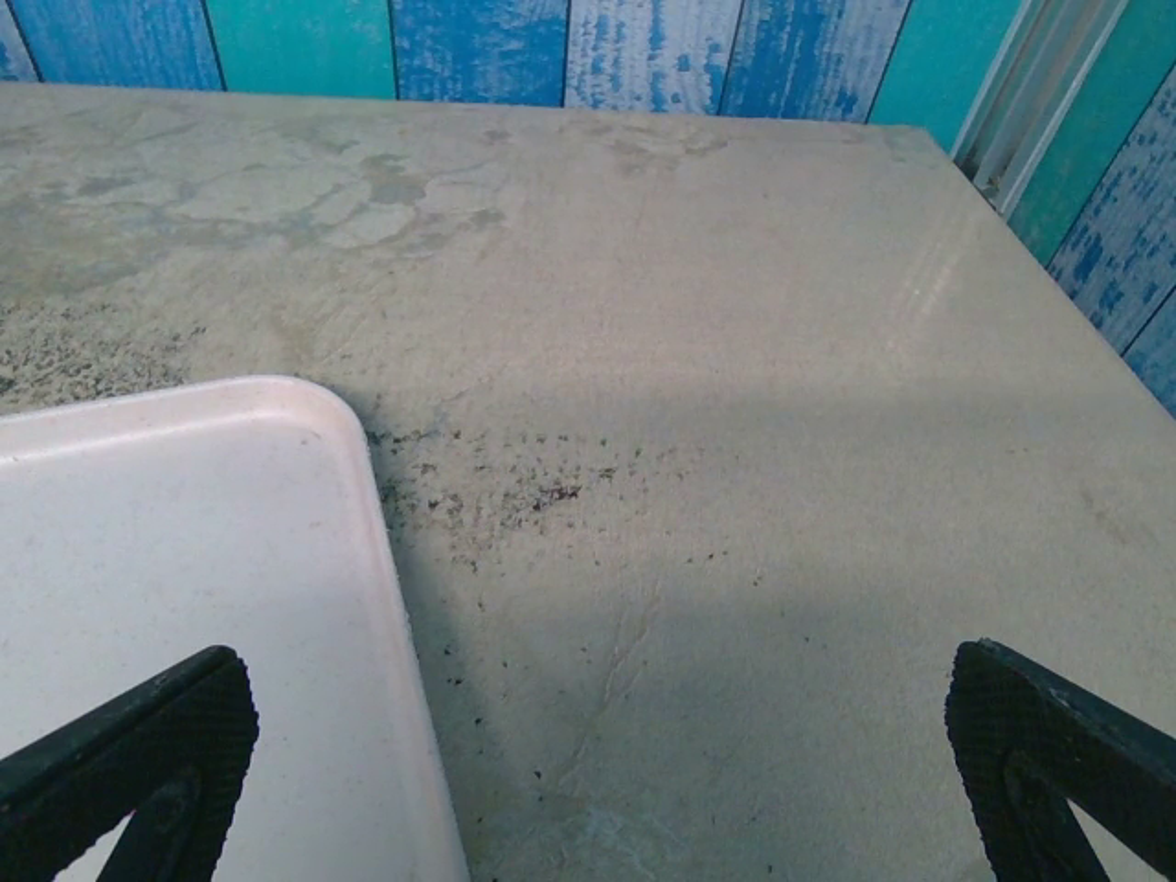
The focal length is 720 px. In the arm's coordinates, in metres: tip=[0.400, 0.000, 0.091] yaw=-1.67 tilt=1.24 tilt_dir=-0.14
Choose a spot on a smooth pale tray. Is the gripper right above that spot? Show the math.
Smooth pale tray: pixel (177, 522)
Spot straight below the gripper: (559, 848)
Offset right in the picture ≈ -0.110 m
Offset up in the picture ≈ 0.076 m
Picture right, in the arm's axes = (cos(yaw), sin(yaw)) = (cos(-1.67), sin(-1.67)) = (-0.099, -0.995)
Picture up, in the arm's axes = (-sin(yaw), cos(yaw)) = (0.995, -0.099)
Move = offset right × picture right + offset up × picture up = -0.110 × (-0.099, -0.995) + 0.076 × (0.995, -0.099) = (0.087, 0.102) m
Target = tip + move = (0.400, 0.000) + (0.087, 0.102) = (0.487, 0.102) m
Length of the move = √(0.087² + 0.102²) = 0.134 m
Lined up (within 0.02 m)? 0.134 ≥ 0.02, so no
